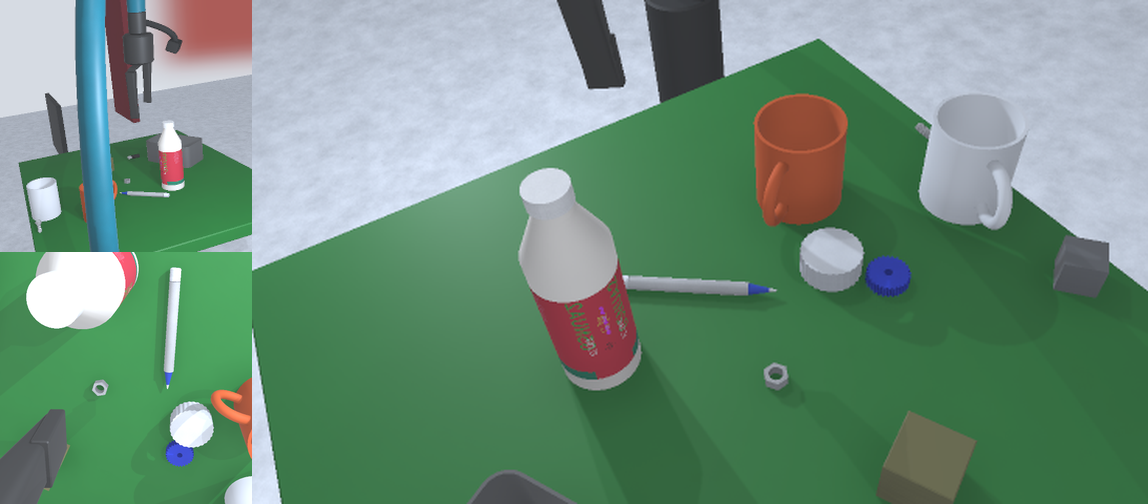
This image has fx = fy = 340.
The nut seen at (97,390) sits 40.4 cm from the camera.
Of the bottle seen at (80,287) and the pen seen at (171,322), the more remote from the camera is the pen.
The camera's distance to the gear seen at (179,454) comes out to 42.5 cm.
